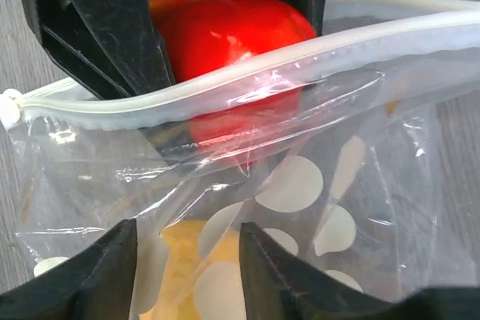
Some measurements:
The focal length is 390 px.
If the red pepper at (210, 33) and the white zip strip at (472, 28) swapped places, on which side of the white zip strip at (472, 28) would the red pepper at (210, 33) then be in the image, left or right?
(A) left
(B) right
Answer: (B)
For someone opposite the camera, to bring the red pepper at (210, 33) closer to the white zip strip at (472, 28), should I say move it to your right or left?
(A) right
(B) left
Answer: (B)
